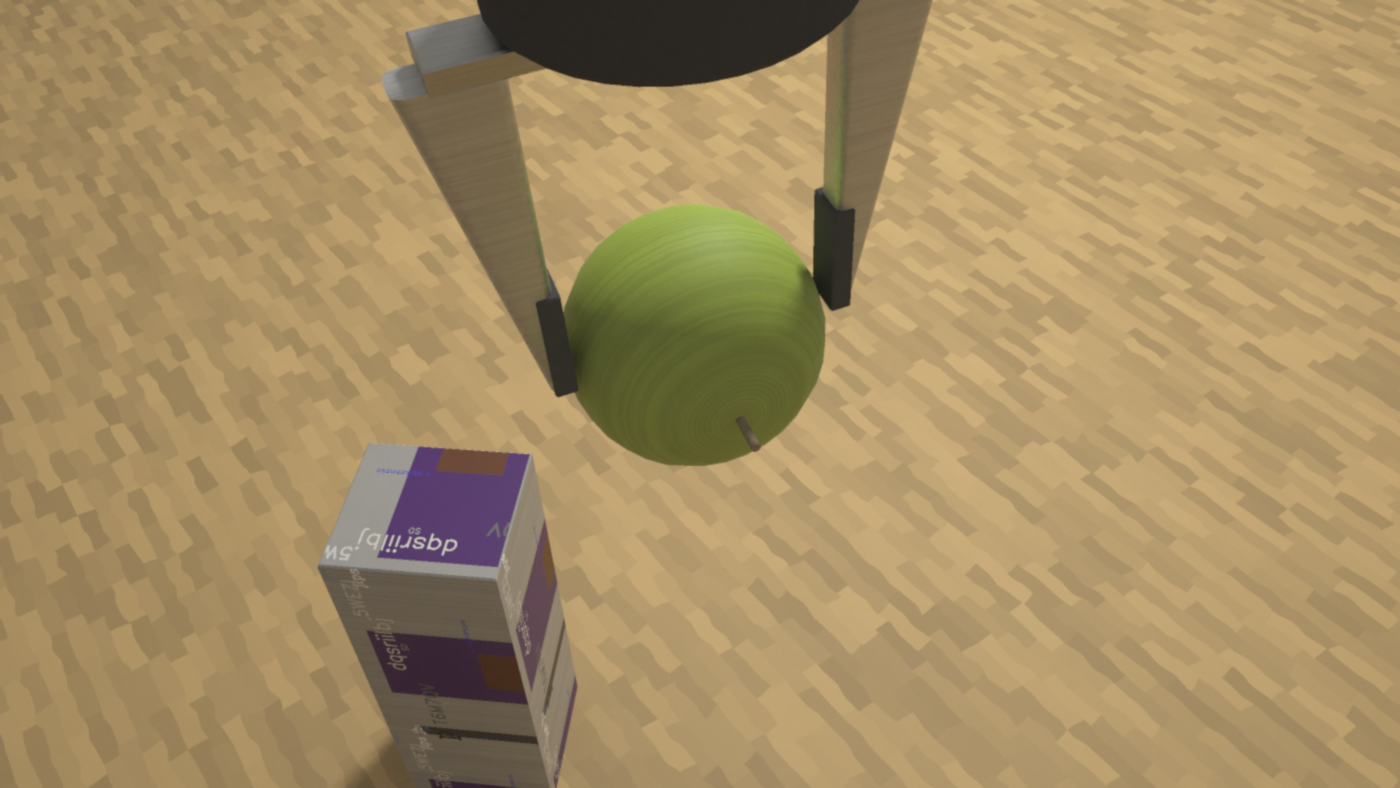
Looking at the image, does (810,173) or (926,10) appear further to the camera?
(810,173)

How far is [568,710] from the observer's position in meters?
0.599

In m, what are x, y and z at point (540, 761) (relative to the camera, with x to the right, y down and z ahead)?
(-0.075, 0.173, 0.545)

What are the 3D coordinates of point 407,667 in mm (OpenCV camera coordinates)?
(-125, 117, 495)

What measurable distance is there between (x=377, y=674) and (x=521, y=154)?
33.1 centimetres

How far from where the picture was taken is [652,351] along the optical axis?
27.5cm

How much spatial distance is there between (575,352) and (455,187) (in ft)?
0.212

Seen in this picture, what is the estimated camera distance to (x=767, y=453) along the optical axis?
0.732 meters

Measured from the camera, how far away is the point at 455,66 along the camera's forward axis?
8.50 inches

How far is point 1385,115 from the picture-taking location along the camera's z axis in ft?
3.209

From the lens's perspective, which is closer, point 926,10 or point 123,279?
point 926,10

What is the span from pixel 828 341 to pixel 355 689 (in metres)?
0.381

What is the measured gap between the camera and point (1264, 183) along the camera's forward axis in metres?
0.916

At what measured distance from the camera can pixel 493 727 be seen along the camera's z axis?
0.526 meters

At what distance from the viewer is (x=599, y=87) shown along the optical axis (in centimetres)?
103.9

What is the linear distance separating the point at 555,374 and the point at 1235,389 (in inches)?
24.21

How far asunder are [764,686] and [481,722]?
163 mm

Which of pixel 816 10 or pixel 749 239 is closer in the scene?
pixel 816 10

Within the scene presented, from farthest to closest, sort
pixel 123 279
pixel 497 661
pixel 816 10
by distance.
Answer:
pixel 123 279, pixel 497 661, pixel 816 10

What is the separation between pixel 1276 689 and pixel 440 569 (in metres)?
0.444

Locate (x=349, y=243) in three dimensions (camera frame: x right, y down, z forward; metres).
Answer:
(-0.269, -0.116, 0.891)

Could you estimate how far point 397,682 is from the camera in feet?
1.658

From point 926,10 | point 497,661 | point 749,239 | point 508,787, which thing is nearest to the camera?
point 926,10
